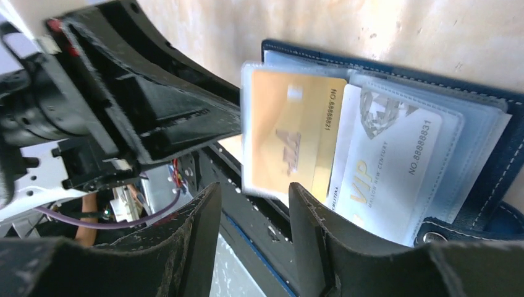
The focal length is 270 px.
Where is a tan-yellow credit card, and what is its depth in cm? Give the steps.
Position in the image: (295, 100)
Opposite edges: (250, 126), (335, 141)
Apparent span = √((335 - 250)² + (141 - 126)²) = 86 px
Real span ≈ 5.5 cm
Distance from the camera = focal length · real span / apparent span = 270 · 5.5 / 86 = 17.3 cm
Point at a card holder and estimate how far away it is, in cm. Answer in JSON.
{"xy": [481, 206], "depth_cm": 10.8}
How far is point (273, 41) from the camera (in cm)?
18.6
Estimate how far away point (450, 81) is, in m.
0.110
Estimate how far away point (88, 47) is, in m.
0.146
